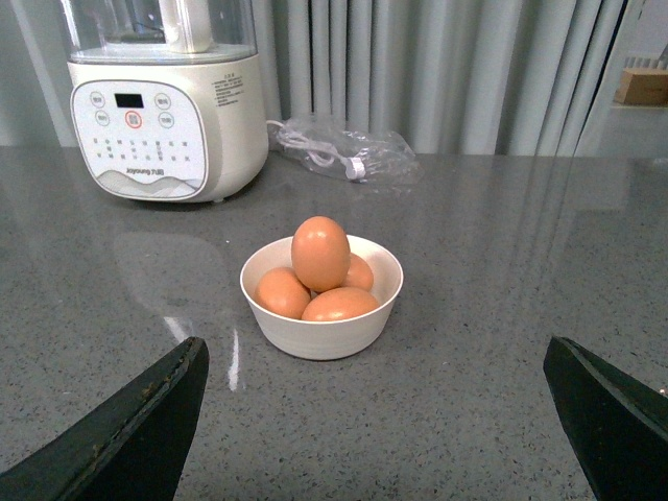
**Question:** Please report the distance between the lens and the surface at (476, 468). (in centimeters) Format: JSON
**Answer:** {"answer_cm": 22.5}

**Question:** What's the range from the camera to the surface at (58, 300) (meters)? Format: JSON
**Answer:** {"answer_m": 0.355}

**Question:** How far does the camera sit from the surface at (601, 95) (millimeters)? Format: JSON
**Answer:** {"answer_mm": 663}

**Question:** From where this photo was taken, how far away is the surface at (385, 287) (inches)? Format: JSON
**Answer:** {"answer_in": 12.8}

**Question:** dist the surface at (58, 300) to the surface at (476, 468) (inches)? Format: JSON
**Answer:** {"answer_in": 13.8}

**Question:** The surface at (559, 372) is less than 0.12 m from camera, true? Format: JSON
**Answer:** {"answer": true}

